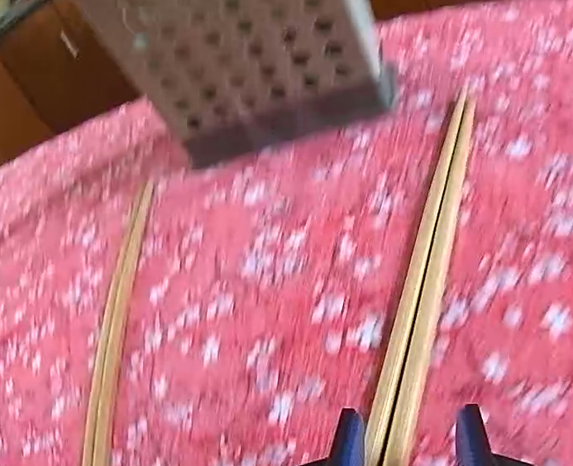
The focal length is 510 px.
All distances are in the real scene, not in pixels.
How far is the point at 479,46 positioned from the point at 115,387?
0.272 meters

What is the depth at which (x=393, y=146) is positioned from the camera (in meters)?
0.247

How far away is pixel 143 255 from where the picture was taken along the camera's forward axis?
27.4cm

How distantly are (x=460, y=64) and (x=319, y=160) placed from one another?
103mm

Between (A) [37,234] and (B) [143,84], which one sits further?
(A) [37,234]

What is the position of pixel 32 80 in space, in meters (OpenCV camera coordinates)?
(-1.035, -0.612, 1.793)

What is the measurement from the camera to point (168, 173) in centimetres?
32.5

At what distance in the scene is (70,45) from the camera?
1.645m

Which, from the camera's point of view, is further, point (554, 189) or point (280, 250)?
point (280, 250)

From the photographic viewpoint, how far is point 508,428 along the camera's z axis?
132 mm

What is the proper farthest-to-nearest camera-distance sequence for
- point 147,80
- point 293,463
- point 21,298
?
point 21,298 > point 147,80 > point 293,463

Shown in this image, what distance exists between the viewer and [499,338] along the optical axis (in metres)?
0.152

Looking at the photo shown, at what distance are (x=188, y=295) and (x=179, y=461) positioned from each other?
0.081 m

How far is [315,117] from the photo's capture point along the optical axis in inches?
10.89

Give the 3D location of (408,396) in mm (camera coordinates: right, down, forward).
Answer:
(37, 51, 151)

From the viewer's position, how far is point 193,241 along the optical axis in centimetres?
26.1

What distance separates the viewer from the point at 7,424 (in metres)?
0.242

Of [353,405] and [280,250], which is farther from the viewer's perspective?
[280,250]

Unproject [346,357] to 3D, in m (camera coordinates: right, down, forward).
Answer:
(0.020, 0.043, 0.174)

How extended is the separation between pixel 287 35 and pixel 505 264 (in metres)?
0.155

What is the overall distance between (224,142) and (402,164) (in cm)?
11.2

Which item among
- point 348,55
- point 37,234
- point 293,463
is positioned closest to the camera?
point 293,463

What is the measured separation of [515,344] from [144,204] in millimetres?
237
